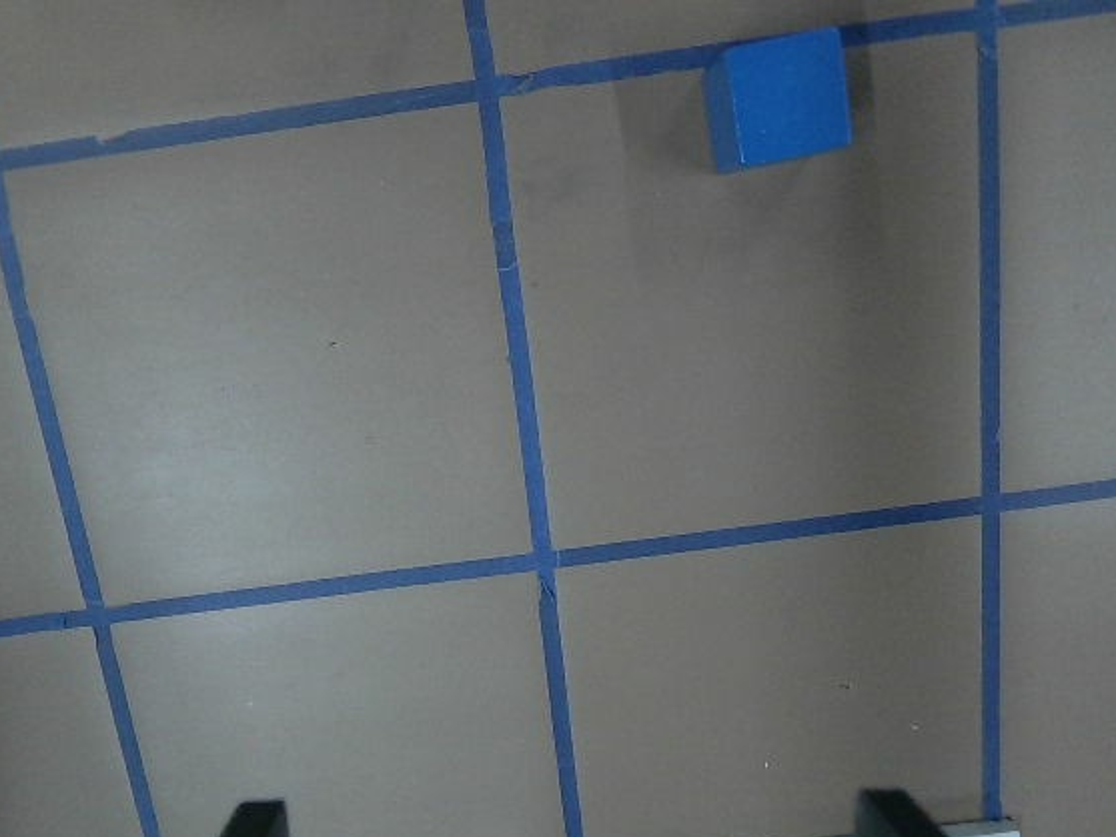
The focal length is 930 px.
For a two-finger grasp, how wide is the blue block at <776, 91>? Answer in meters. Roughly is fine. That'd be about 0.06 meters.
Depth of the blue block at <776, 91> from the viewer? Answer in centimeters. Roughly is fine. Roughly 40 centimeters from the viewpoint.
